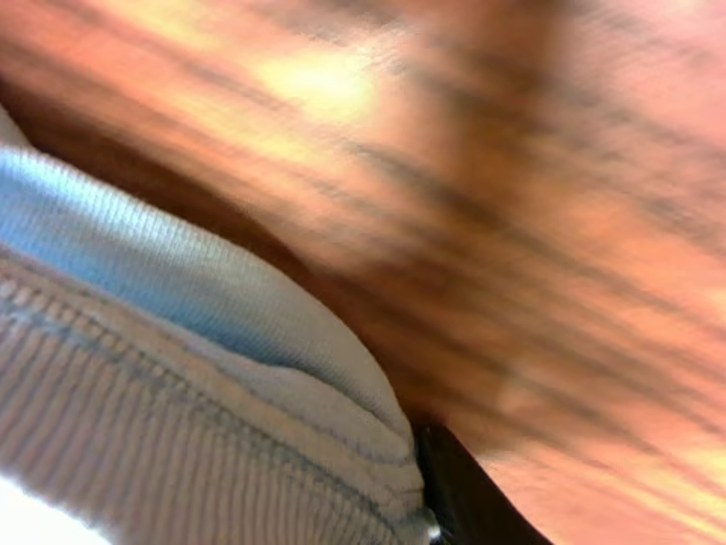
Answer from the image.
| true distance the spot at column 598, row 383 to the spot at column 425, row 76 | 58 mm |
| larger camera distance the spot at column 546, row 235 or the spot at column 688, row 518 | The spot at column 688, row 518 |
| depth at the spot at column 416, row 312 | 83 mm |
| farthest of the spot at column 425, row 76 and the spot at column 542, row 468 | The spot at column 542, row 468 |
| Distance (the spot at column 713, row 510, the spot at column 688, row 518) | 5 mm |
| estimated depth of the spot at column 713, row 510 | 92 mm |
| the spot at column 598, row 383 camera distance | 83 mm |
